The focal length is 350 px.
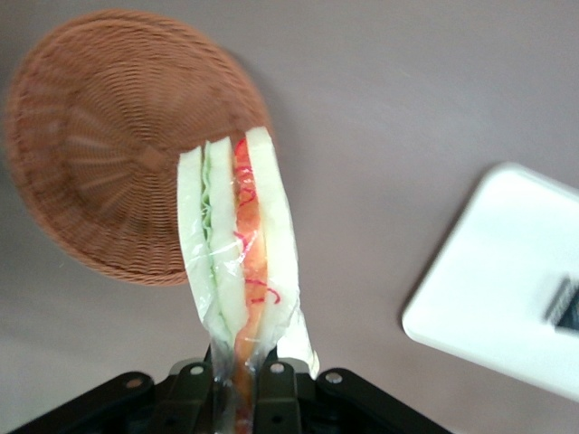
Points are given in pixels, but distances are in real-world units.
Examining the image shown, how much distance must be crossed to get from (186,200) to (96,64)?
0.343 meters

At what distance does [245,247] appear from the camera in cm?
11.9

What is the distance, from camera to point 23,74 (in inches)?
13.78

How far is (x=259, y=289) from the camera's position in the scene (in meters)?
0.117

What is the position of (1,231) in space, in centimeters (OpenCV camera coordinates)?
(-38.8, 1.4, 46.6)

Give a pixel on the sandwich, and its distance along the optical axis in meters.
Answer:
(238,245), 0.119 meters

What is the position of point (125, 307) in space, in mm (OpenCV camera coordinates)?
(-239, 124, 502)

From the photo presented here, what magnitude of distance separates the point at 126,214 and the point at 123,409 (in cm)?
38.6

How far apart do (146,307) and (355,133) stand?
1.228 feet

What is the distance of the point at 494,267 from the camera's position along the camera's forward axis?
46.8 cm

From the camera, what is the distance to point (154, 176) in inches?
16.64

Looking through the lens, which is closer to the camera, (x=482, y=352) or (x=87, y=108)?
(x=87, y=108)

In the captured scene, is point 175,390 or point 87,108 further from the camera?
point 87,108

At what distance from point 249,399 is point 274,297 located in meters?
0.033

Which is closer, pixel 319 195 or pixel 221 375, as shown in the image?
pixel 221 375

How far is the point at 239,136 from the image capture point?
40.2cm

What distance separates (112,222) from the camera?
44.3 cm

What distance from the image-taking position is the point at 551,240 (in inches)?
17.90

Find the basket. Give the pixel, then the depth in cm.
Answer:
(99, 155), 41.7 cm
